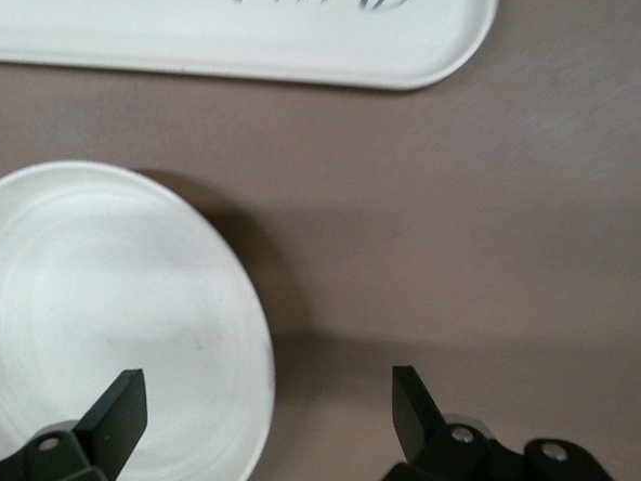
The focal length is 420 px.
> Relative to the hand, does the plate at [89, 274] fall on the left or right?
For the plate at [89, 274], it's left.
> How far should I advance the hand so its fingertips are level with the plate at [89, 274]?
The plate at [89, 274]: 6.6cm.
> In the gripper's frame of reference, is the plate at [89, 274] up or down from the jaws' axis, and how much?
It's 2.4cm up.
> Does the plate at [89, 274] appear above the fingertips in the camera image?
Yes.
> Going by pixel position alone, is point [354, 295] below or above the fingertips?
Point [354, 295] appears above the fingertips in the image.
